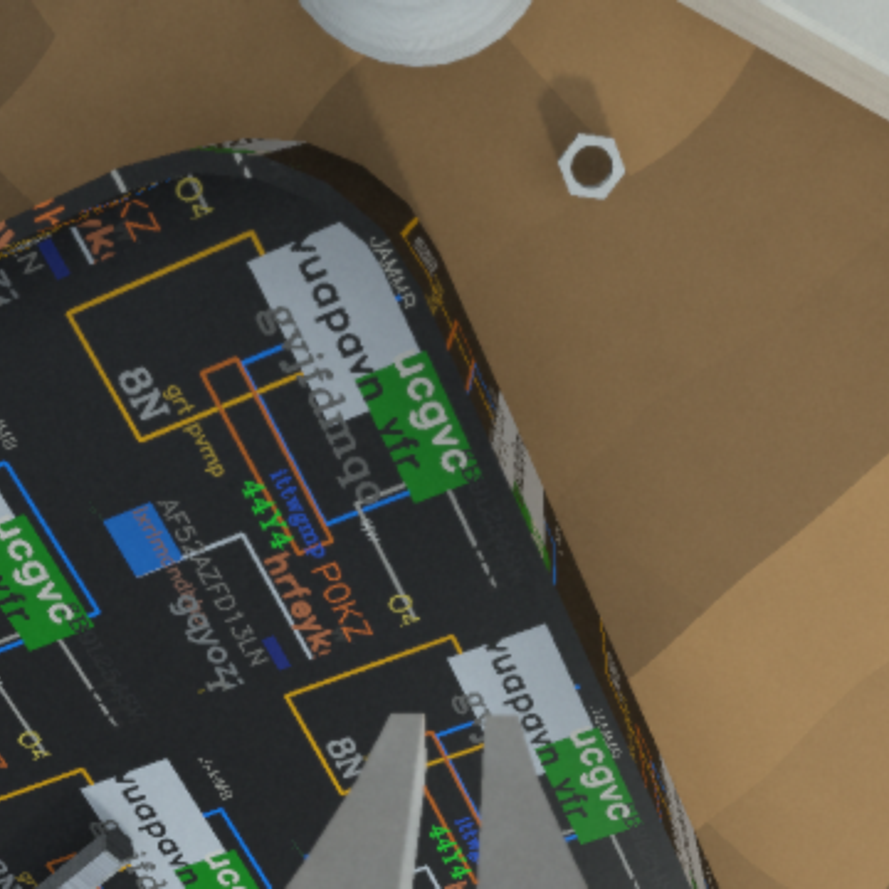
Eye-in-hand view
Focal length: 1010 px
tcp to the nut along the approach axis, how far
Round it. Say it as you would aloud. Nine centimetres
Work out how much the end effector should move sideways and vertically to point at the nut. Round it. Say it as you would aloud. Right: two centimetres, up: four centimetres
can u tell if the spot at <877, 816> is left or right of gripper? Right
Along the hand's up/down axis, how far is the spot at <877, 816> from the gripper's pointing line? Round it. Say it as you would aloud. Down: nine centimetres
